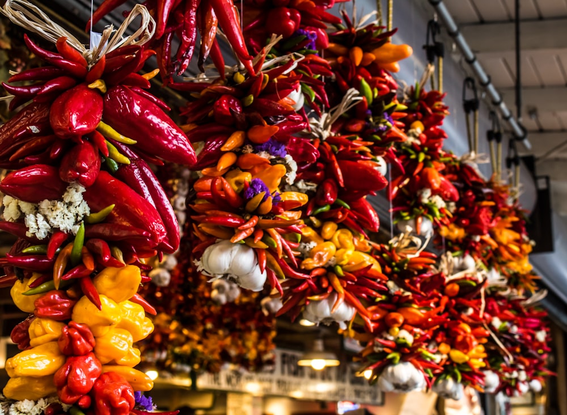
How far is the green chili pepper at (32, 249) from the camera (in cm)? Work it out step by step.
Opposite edges: (22, 250), (47, 250)
Actual size ≈ 3.3 cm
Apparent size = 47 - 22 = 25 px
Focal length ≈ 730 px
Distance = focal length · actual size / apparent size = 730 · 3.3 / 25 = 96.4 cm
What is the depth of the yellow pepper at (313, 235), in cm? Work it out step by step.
Opposite edges: (303, 227), (319, 243)
Actual size ≈ 5.1 cm
Apparent size = √((319 - 303)² + (243 - 227)²) = 23 px
Distance = focal length · actual size / apparent size = 730 · 5.1 / 23 = 161.9 cm
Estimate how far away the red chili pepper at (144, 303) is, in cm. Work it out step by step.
Opposite edges: (132, 296), (156, 314)
Actual size ≈ 4.4 cm
Apparent size = √((156 - 132)² + (314 - 296)²) = 30 px
Distance = focal length · actual size / apparent size = 730 · 4.4 / 30 = 107.1 cm
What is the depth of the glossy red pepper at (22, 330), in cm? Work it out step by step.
Opposite edges: (29, 315), (23, 350)
Actual size ≈ 4.7 cm
Apparent size = √((29 - 23)² + (350 - 315)²) = 36 px
Distance = focal length · actual size / apparent size = 730 · 4.7 / 36 = 95.3 cm
